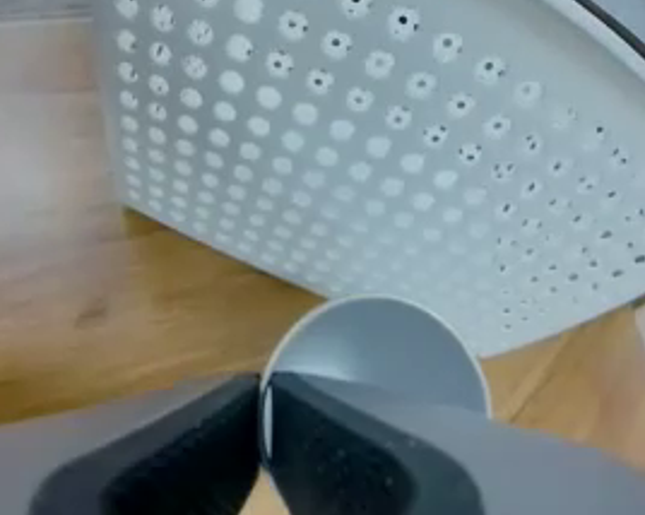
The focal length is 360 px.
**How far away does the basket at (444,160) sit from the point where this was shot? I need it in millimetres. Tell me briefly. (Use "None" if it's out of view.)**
I'd estimate 135 mm.

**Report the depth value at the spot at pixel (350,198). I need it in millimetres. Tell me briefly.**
The camera is 165 mm from the spot at pixel (350,198).

